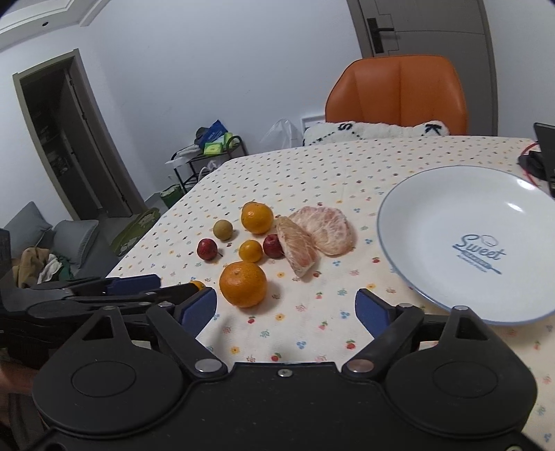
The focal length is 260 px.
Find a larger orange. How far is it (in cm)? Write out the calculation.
Location: (243, 284)
Opposite edges: (243, 261), (243, 307)
Apparent span = 307 - 261 = 46 px
Real span ≈ 4.0 cm
Distance from the camera = focal length * real span / apparent span = 260 * 4.0 / 46 = 22.6 cm
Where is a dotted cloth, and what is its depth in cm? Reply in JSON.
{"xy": [305, 320], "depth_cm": 20.1}
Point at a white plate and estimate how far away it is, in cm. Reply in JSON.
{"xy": [469, 235], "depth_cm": 20.7}
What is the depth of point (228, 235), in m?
0.322
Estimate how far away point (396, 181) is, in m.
0.328
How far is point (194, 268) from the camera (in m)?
0.298
